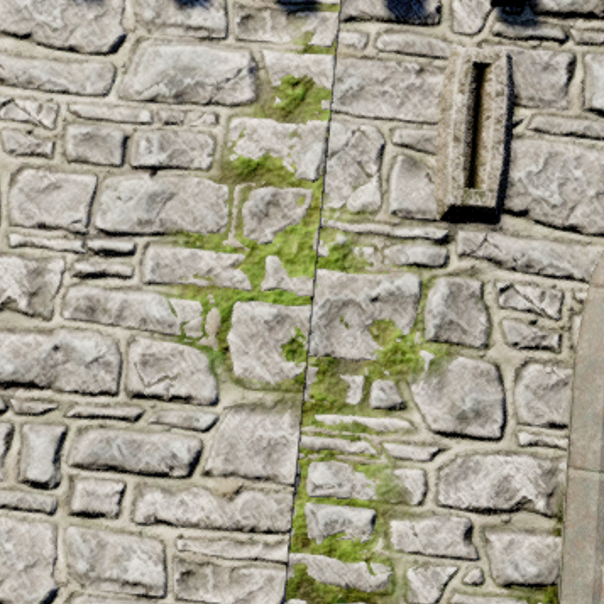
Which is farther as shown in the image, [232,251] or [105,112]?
[105,112]

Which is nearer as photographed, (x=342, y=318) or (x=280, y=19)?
(x=342, y=318)

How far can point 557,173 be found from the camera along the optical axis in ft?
15.7

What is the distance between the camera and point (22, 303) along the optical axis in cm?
500

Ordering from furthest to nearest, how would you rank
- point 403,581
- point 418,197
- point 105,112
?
point 105,112 > point 418,197 > point 403,581

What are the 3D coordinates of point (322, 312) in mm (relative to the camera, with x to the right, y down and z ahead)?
(189, 109, 4733)

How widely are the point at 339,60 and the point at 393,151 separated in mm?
982

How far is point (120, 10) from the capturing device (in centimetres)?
541

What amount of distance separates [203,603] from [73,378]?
2258 millimetres

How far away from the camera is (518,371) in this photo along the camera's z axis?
14.8 ft

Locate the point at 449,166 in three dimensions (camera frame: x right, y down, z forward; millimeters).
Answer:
(1278, -1139, 4738)

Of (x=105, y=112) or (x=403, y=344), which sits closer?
(x=403, y=344)

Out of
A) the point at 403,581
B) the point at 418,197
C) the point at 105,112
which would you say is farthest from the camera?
the point at 105,112

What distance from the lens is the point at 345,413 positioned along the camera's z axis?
15.0 ft

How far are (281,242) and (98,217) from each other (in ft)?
5.50

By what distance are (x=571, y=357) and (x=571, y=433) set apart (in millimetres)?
646

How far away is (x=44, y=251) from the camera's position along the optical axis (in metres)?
5.06

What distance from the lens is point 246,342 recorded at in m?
4.78

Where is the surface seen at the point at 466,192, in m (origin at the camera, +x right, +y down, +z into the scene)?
(1.41, -0.92, 4.68)

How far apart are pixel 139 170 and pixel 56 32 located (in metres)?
1.55

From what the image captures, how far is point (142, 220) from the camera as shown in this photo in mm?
5043

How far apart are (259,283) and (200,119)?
1613 mm

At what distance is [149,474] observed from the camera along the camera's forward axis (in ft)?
15.2
